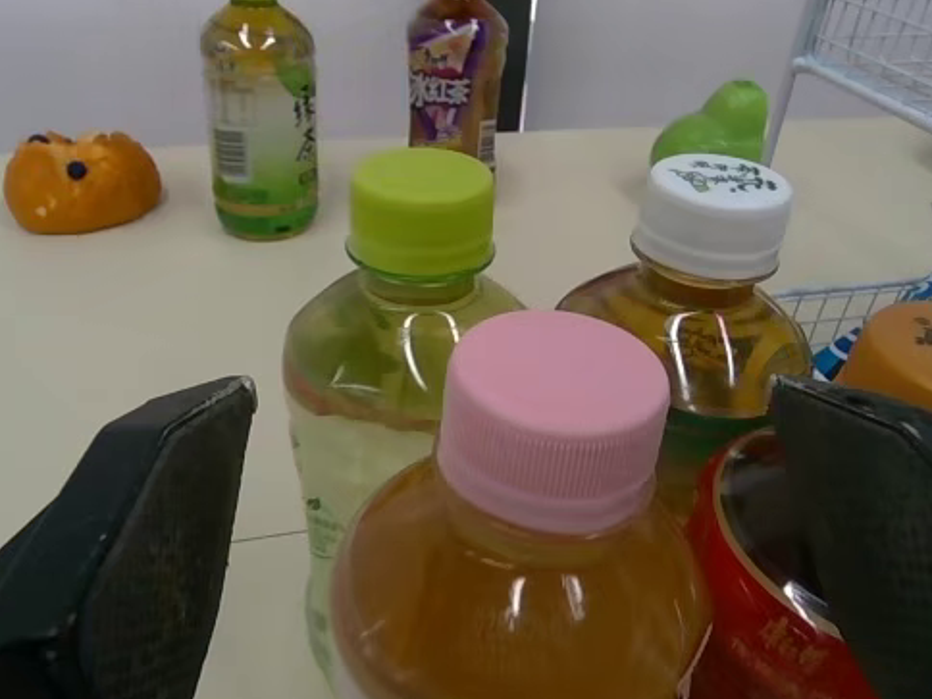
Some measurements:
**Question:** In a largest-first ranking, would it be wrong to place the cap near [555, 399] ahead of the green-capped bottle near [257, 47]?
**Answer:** yes

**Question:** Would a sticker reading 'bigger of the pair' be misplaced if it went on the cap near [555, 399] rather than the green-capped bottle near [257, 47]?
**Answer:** yes

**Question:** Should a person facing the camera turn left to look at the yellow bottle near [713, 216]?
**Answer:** yes

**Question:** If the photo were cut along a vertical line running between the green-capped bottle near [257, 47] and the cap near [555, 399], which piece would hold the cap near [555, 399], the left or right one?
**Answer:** right

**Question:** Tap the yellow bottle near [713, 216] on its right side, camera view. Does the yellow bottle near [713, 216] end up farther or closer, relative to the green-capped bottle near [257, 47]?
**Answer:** closer

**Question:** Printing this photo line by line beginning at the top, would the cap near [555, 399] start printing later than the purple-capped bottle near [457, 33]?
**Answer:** yes

